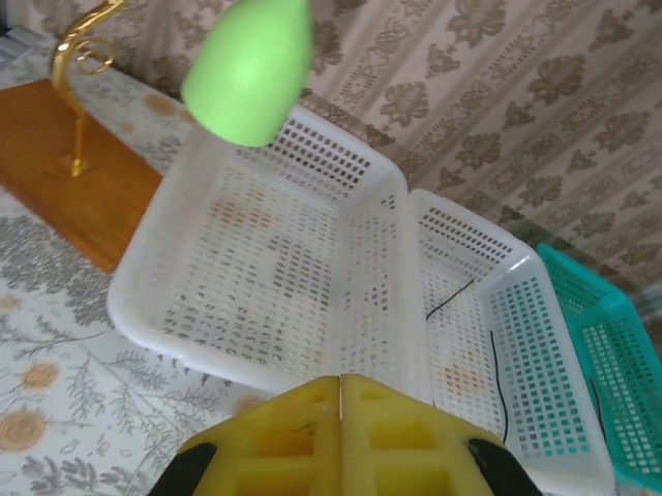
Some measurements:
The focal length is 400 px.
- Which of pixel x=80, y=361 and pixel x=442, y=300 is at the front, depth-wise?
- Pixel x=80, y=361.
- Give me the direct distance from pixel x=78, y=81 to pixel x=500, y=160.
- Around 584 millimeters.
- camera to pixel x=441, y=248 distance pls
- Around 624 millimeters.
